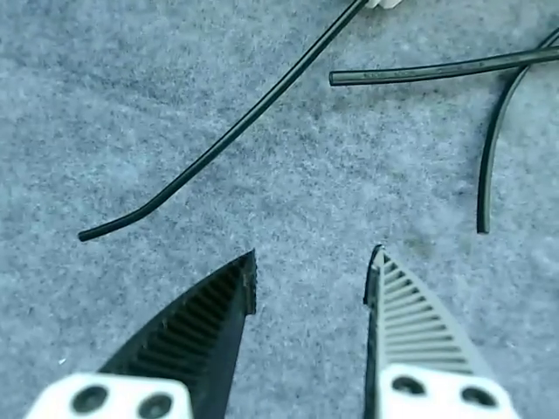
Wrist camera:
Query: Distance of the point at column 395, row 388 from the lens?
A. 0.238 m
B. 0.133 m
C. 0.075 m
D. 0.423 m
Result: C
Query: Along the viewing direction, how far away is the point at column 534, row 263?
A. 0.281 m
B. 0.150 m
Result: B
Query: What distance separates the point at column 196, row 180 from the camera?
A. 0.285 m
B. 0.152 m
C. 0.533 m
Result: B
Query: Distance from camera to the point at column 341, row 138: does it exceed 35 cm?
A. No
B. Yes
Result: A
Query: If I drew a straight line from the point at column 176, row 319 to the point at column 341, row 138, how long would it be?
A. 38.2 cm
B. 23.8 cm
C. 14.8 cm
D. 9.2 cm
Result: D
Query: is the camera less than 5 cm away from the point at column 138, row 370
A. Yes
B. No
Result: B
